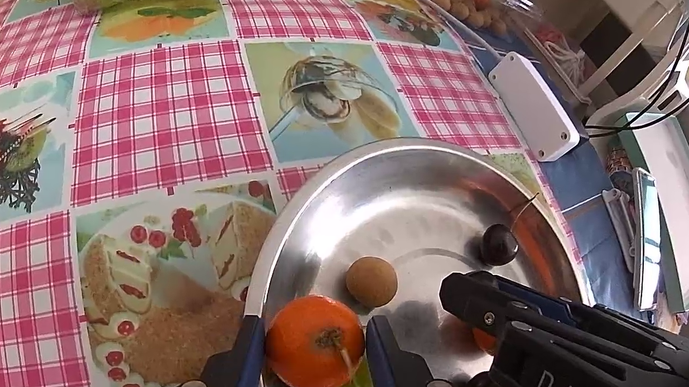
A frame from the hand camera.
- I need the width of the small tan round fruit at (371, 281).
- 27 mm
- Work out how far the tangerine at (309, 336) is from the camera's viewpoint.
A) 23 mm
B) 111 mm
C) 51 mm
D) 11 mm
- B
